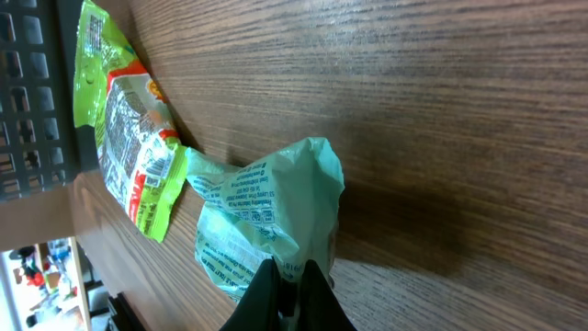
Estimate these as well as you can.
The spot at pixel (313, 265) vs the spot at pixel (115, 54), which is nearer the lens? The spot at pixel (313, 265)
I want to know how far the spot at pixel (536, 195) is from the camera. 7.9 cm
How far are the spot at pixel (64, 315) and the spot at pixel (115, 54) from each other? 216.1 cm
Is the spot at pixel (507, 229) farther from the camera than the spot at pixel (146, 93), or is it the other way around? The spot at pixel (146, 93)
The spot at pixel (81, 264) is how far from the camera? 160.2 cm
Estimate depth: the spot at pixel (64, 315). 174.5 cm
Find the distance between the spot at pixel (81, 264) and the spot at pixel (507, 229). 200.5 cm
I'm wondering how far the spot at pixel (146, 93) is from the spot at pixel (536, 195). 24.2 cm
